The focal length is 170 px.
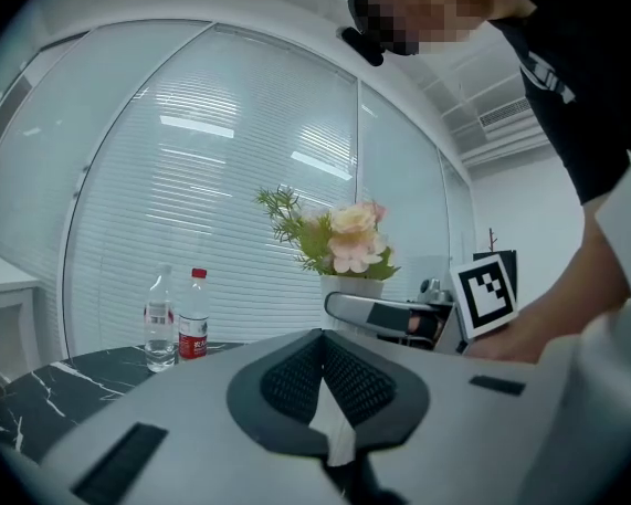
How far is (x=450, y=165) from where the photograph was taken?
1496 mm

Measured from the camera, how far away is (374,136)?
2.967 ft

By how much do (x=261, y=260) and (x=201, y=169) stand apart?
1.321 feet

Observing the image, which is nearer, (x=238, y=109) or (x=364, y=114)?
(x=238, y=109)

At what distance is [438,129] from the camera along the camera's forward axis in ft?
4.866

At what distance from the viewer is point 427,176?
3.828 ft

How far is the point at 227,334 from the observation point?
1.712ft

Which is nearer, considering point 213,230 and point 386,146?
point 213,230

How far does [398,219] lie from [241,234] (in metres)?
0.859

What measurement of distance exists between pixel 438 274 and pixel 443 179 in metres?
0.988

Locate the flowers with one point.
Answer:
(342, 235)

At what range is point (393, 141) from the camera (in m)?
0.998

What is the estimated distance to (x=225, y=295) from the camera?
0.531m

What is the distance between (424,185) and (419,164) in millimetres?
187

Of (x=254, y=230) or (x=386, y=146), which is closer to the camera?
(x=254, y=230)

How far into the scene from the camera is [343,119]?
2.654 feet

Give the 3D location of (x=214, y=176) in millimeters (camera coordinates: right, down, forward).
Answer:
(-368, -275, 524)

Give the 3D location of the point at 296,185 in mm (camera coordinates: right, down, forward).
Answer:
(-80, -283, 666)
